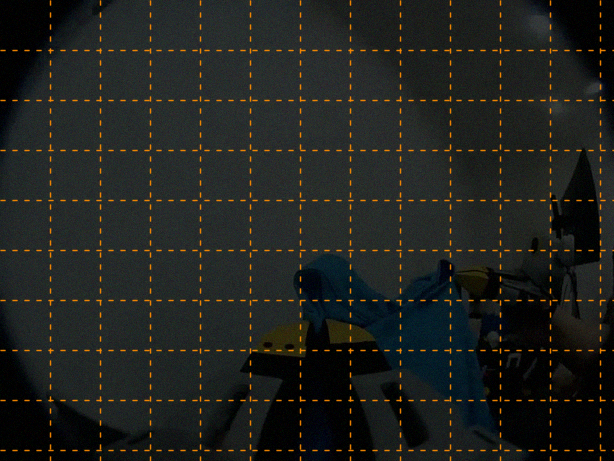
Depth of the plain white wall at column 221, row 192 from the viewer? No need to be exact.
About 30 centimetres from the camera.

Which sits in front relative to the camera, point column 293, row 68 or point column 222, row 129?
Pretty sure it's point column 222, row 129.

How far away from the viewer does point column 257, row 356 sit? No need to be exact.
I'd estimate 7 centimetres.

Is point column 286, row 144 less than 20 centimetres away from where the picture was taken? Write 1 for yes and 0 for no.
0

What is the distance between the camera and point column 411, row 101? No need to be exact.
Point column 411, row 101 sits about 95 centimetres away.

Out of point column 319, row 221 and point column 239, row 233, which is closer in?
Point column 239, row 233 is nearer the lens.

